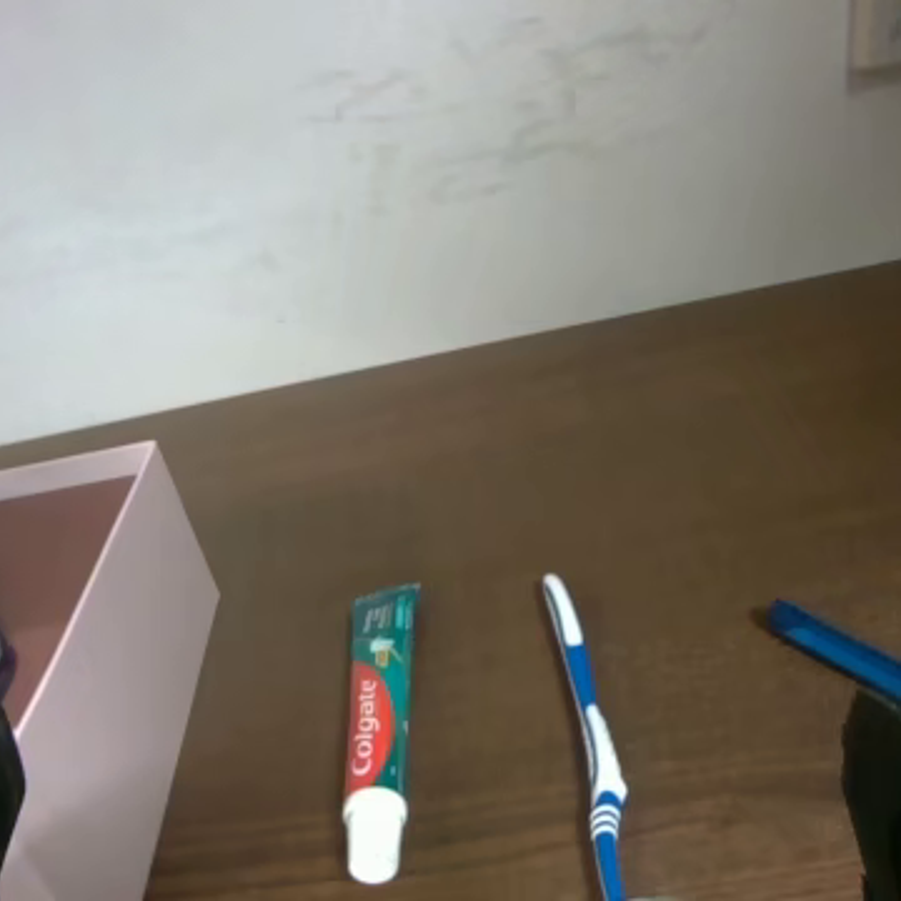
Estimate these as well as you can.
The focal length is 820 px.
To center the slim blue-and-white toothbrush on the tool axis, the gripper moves 63 millimetres to the right and 135 millimetres down.
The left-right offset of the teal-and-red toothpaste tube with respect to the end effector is 12 millimetres to the left.
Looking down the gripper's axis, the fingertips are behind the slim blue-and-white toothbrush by 120 millimetres.
